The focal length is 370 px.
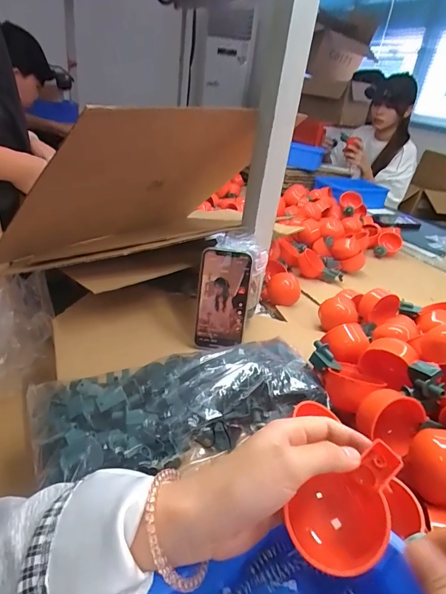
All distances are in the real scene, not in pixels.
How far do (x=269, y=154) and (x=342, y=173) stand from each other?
1.217 meters

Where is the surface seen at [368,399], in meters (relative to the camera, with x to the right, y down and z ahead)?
(0.145, 0.102, 0.369)

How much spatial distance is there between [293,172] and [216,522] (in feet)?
4.636

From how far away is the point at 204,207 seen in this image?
1.090 m

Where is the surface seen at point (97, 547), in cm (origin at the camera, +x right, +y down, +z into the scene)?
(-6.9, 13.7, 20.3)

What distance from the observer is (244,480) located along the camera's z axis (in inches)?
8.34

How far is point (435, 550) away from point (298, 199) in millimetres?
1035

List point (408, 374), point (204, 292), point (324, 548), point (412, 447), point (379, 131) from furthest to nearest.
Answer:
point (379, 131), point (204, 292), point (408, 374), point (412, 447), point (324, 548)

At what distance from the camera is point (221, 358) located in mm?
425

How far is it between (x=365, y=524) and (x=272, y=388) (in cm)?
17.5

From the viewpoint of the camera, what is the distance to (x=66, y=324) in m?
0.587

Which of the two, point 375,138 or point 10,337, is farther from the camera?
point 375,138

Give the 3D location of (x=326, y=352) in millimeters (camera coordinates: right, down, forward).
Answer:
(127, 68, 456)

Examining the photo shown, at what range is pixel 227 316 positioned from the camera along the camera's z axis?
0.536 meters

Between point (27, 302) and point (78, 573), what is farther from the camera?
point (27, 302)

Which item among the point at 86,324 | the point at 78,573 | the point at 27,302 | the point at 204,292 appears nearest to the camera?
the point at 78,573

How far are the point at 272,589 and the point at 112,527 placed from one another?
16.5 cm

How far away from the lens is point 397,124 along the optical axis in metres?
1.765

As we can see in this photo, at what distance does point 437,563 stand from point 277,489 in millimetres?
85

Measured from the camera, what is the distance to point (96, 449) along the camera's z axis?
329 millimetres

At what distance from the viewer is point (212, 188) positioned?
785 mm

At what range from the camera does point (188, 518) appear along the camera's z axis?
210 mm

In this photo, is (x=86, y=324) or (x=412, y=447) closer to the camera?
(x=412, y=447)
